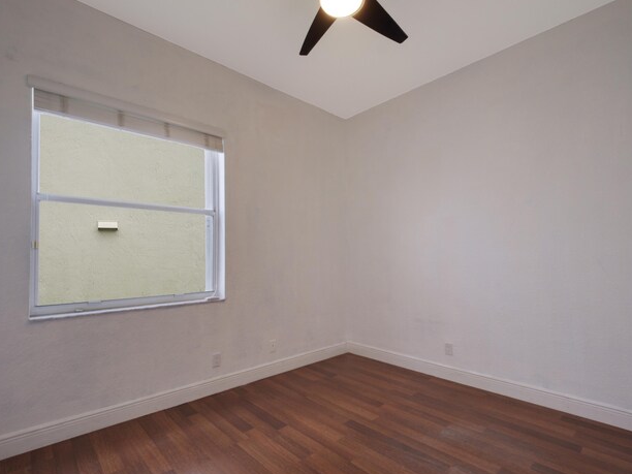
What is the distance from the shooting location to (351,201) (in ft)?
13.4

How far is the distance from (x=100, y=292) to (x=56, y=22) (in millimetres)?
1875

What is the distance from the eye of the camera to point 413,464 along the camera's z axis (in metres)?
1.82

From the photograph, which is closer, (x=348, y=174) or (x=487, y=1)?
(x=487, y=1)

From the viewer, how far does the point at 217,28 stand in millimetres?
2523

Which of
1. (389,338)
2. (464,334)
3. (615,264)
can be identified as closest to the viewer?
(615,264)

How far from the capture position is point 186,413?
2449mm

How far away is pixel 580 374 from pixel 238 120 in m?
3.53

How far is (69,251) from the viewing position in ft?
7.58

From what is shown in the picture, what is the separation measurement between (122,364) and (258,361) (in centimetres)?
119

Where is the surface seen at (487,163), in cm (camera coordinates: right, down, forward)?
(155, -66, 286)

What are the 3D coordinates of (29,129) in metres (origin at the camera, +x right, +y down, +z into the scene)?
(-1.82, -0.68, 2.07)

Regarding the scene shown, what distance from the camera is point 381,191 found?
3.73 m

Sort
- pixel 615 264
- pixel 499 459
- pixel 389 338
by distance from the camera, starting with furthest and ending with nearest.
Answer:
1. pixel 389 338
2. pixel 615 264
3. pixel 499 459

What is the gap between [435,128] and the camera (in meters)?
3.25

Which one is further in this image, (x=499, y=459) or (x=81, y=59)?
(x=81, y=59)

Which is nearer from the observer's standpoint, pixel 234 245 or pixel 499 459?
pixel 499 459

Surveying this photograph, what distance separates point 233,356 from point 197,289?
70 cm

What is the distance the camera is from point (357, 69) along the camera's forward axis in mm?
3073

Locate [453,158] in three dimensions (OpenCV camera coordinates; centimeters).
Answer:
(134, -76, 310)

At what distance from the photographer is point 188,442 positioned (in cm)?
207

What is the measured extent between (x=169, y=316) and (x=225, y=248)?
0.73 meters

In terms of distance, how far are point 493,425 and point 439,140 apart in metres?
2.50
